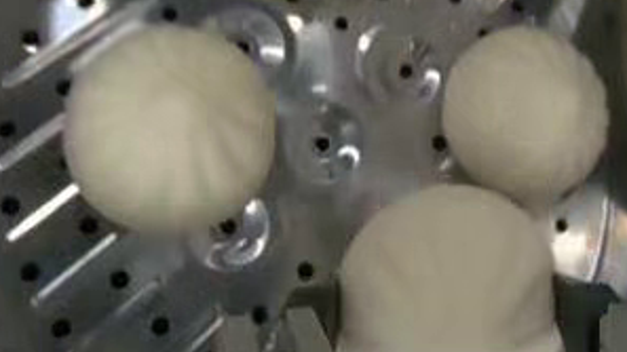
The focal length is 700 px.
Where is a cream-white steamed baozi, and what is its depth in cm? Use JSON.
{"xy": [172, 112], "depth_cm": 22.8}
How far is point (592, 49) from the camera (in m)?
0.327
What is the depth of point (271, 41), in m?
0.294
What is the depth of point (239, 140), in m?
0.240
